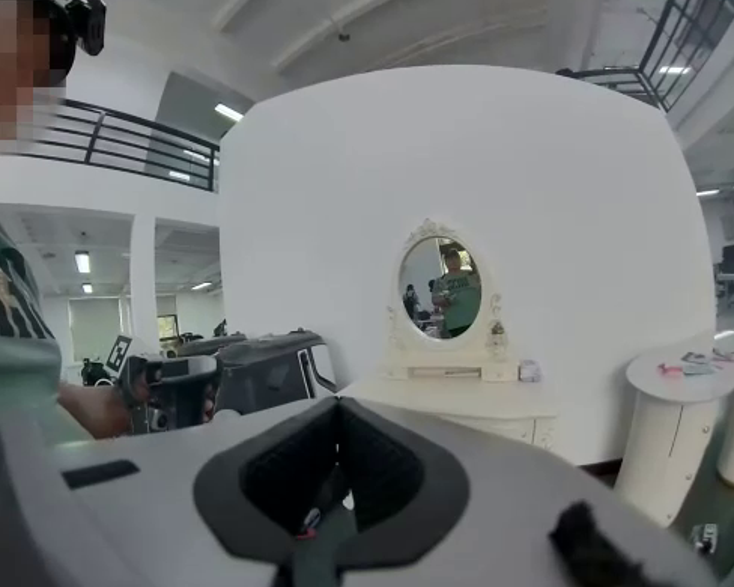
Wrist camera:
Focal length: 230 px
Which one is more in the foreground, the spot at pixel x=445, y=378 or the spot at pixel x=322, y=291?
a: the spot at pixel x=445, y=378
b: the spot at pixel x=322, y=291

a

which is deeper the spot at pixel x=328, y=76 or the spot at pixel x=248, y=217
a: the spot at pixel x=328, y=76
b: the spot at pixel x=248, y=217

a

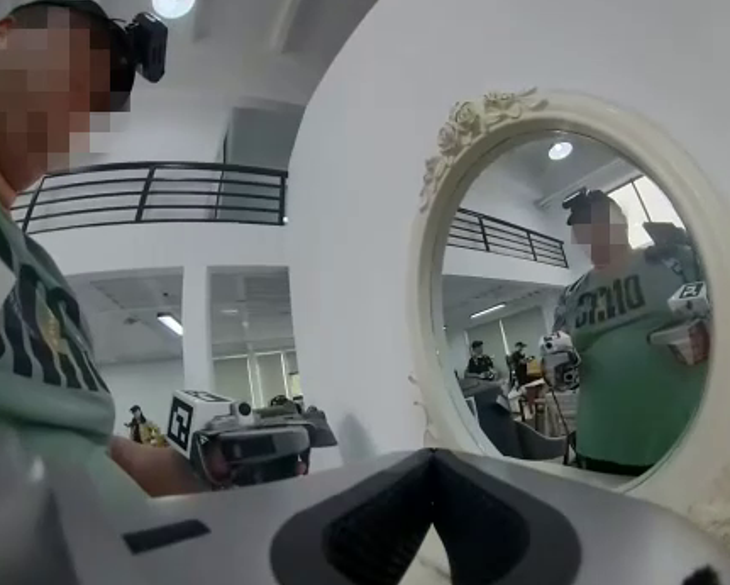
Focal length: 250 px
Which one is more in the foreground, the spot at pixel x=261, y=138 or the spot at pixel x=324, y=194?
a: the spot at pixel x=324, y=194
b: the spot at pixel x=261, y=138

a

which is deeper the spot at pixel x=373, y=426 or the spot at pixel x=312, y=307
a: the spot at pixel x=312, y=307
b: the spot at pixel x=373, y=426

a

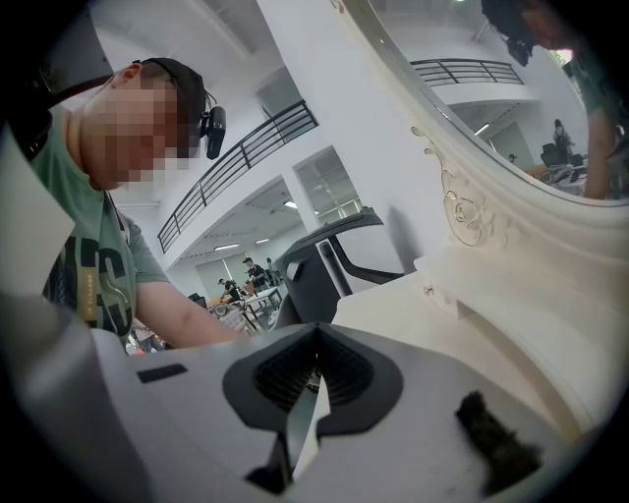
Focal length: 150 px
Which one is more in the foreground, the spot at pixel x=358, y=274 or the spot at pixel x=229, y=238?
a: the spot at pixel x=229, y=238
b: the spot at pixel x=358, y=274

b

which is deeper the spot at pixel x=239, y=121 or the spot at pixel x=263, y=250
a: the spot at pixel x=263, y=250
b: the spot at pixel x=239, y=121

a

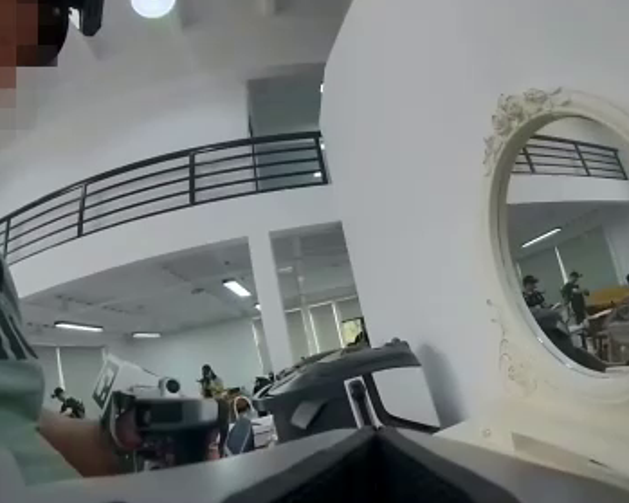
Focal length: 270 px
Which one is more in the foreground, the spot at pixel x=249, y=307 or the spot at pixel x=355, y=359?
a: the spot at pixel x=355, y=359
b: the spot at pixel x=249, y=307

a

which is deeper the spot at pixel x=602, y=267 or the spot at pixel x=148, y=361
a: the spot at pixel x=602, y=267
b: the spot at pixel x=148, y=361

b

